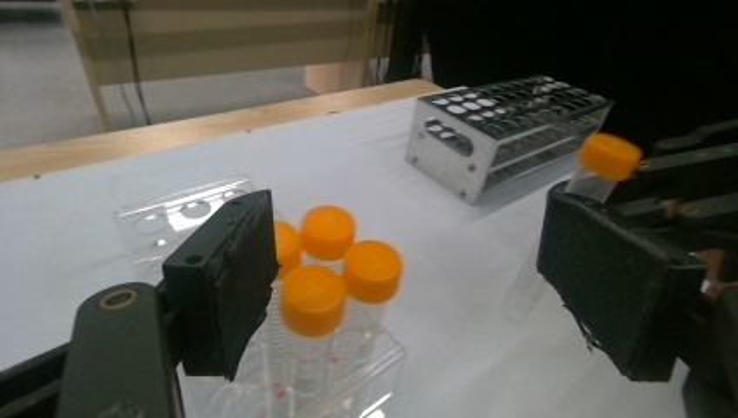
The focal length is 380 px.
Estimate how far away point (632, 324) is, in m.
0.069
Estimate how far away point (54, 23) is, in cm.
290.1
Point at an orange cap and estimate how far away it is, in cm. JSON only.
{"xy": [373, 263], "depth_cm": 12.9}
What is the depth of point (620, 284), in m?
0.072
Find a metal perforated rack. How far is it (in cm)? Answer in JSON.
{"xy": [498, 131], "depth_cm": 35.0}
